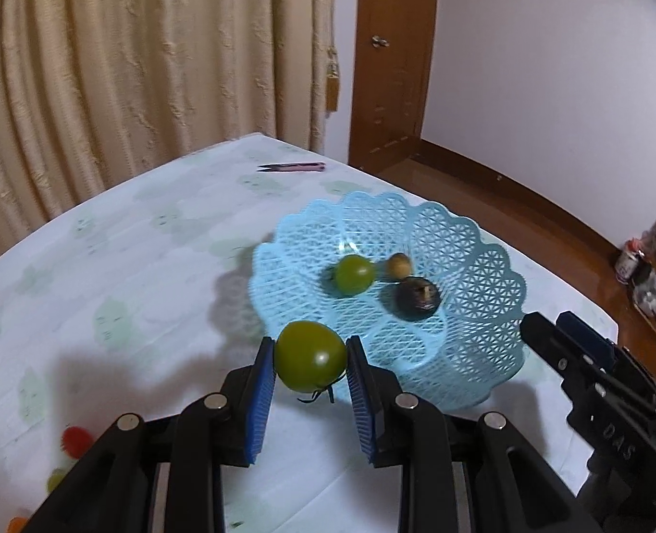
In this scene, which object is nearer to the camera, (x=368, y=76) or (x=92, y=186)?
(x=92, y=186)

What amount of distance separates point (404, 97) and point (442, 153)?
672mm

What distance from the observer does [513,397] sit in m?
0.19

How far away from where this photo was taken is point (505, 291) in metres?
0.22

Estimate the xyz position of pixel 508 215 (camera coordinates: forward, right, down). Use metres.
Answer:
(1.939, 1.387, -0.393)

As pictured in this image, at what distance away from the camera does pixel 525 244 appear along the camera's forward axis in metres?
1.70

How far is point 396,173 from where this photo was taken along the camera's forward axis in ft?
7.23

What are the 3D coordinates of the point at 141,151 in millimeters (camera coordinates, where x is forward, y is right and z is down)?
(693, -542, -343)

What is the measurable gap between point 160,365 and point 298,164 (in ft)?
1.17

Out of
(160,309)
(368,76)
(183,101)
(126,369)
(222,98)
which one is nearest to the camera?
(126,369)

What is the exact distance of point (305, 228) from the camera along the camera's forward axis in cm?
26.0

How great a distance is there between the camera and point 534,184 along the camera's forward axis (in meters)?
1.87

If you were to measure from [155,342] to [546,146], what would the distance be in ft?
8.19

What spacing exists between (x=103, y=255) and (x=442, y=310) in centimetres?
37.6

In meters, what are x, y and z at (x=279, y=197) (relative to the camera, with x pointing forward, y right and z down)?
(0.377, -0.063, -0.091)

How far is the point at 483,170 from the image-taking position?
2.12 metres

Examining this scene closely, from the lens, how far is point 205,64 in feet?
2.30

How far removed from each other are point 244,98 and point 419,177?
1664 millimetres

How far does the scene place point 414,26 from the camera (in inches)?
57.53

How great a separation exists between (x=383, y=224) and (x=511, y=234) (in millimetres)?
1928

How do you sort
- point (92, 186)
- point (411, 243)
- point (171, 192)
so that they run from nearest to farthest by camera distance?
point (411, 243) < point (171, 192) < point (92, 186)

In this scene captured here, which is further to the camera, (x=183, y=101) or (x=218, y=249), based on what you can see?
(x=183, y=101)

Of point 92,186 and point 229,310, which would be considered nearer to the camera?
point 229,310
